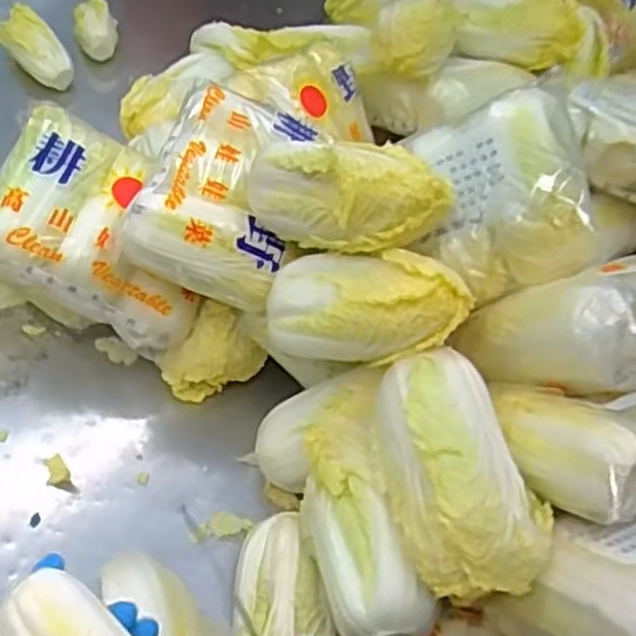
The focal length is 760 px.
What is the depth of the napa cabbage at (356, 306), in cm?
50.8
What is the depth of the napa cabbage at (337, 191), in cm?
51.1
